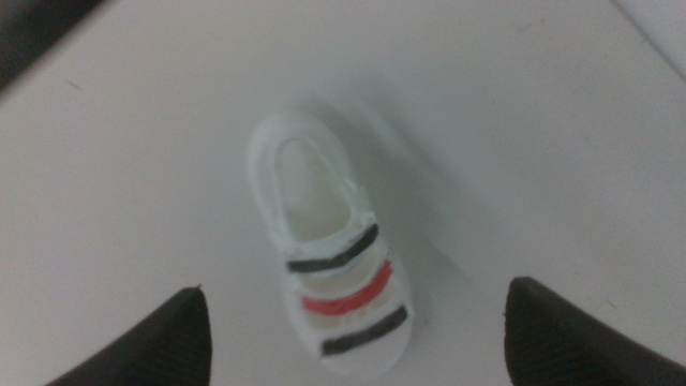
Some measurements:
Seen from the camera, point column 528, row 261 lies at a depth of 0.254 m.
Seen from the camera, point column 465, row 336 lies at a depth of 0.251 m.
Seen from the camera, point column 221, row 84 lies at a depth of 0.233 m.
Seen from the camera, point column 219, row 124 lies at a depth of 0.233 m.
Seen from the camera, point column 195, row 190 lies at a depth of 0.233 m.
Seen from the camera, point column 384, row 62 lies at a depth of 0.241 m.
